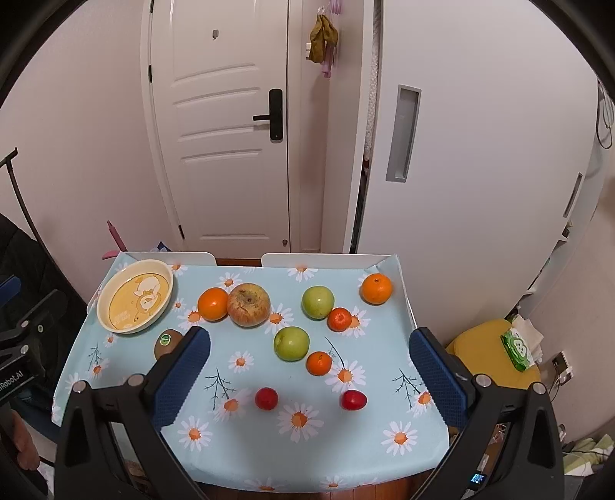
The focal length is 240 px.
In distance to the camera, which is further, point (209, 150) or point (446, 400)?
point (209, 150)

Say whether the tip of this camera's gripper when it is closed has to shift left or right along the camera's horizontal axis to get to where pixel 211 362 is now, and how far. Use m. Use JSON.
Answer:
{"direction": "left", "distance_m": 0.154}

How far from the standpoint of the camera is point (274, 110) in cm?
96.3

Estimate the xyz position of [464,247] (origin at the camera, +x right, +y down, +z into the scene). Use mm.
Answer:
(440, -40, 557)

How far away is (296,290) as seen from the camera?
44.7 centimetres

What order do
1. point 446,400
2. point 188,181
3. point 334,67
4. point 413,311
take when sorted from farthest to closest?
point 188,181
point 413,311
point 334,67
point 446,400

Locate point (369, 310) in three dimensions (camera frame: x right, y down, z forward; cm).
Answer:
(11.2, 8.8, 41.4)

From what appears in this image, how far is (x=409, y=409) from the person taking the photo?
270 millimetres

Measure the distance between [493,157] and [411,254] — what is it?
1.088 feet

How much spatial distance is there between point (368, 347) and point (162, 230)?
1430 millimetres

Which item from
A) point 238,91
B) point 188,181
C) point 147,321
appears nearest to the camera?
point 147,321

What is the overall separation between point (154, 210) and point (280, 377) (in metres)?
1.33

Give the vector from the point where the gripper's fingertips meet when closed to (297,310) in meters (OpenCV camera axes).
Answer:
(-0.020, 0.050, 0.282)

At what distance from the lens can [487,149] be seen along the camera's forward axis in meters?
0.36

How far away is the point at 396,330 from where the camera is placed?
377 mm

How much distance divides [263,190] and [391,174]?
97.5 centimetres

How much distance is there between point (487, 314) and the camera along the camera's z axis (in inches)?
31.99

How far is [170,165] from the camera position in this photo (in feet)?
3.72

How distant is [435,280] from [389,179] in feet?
1.23

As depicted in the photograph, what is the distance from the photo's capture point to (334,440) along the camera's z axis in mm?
244

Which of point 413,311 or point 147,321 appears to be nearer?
point 147,321

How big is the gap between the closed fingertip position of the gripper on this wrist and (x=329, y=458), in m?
0.24

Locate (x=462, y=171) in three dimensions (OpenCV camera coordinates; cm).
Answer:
(33.8, -20.0, 41.0)

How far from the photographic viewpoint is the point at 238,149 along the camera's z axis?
1111 millimetres

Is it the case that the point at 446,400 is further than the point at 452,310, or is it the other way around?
the point at 452,310

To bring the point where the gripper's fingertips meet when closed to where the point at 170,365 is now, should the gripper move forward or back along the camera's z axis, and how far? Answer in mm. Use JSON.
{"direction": "back", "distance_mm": 56}

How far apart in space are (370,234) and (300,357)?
0.33 metres
